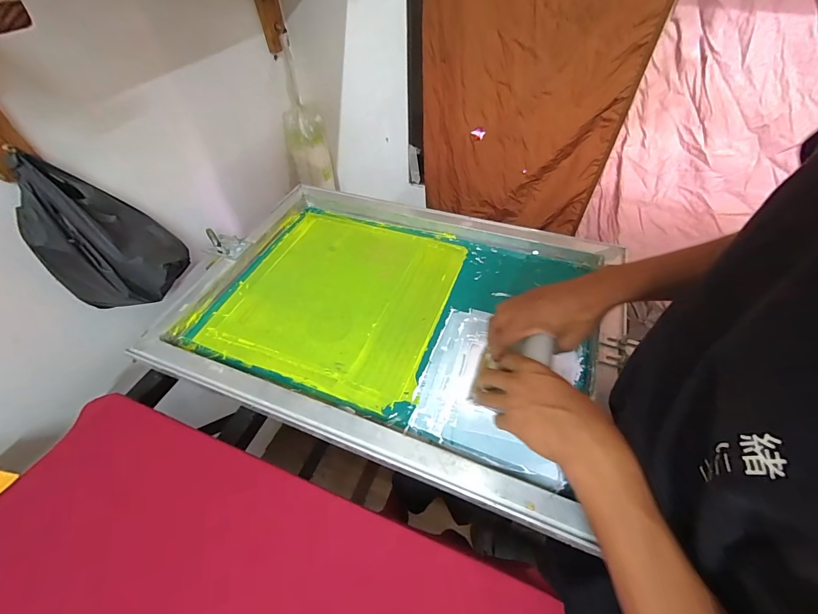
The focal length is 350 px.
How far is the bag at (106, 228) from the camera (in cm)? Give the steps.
Opposite edges: (9, 152), (190, 258)
Actual size ≈ 30.7 cm
Apparent size = sqrt((190 - 9)^2 + (258 - 152)^2) = 210 px
Depth = focal length * actual size / apparent size = 350 * 30.7 / 210 = 51.2 cm
